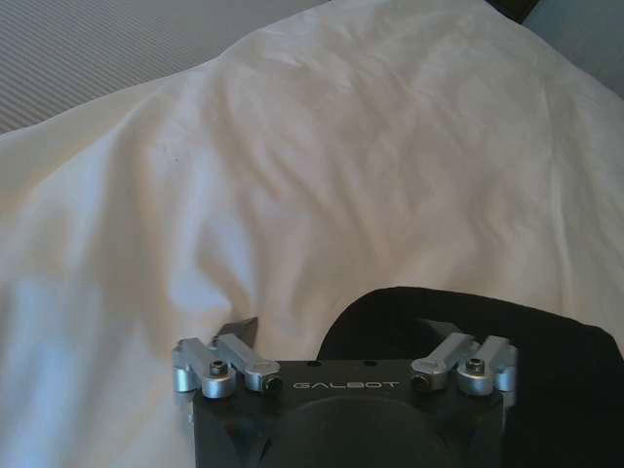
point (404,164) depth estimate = 35.5 centimeters
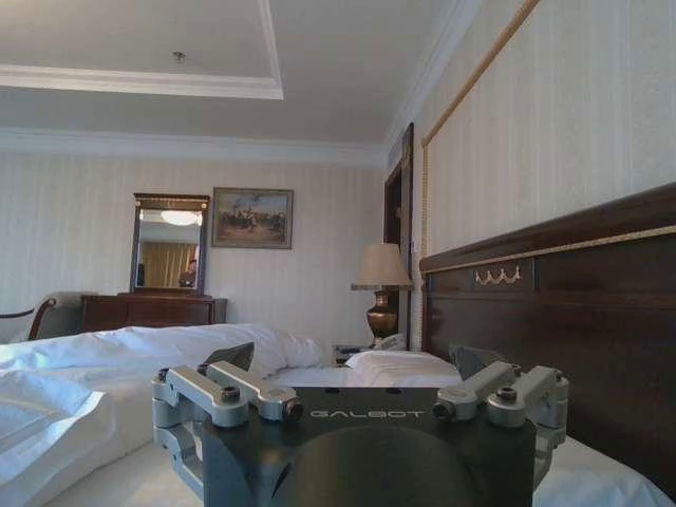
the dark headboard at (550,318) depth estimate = 106.6 centimeters
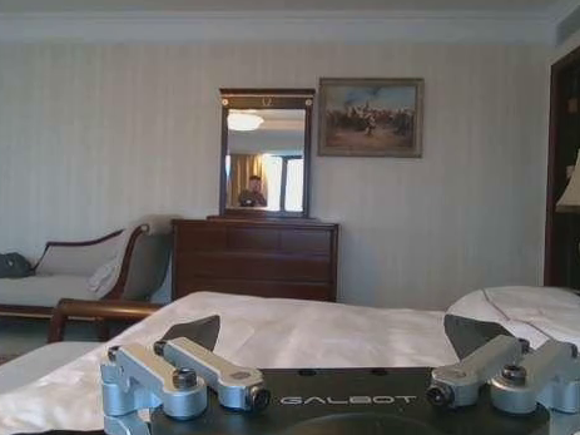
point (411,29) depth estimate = 352.4 centimeters
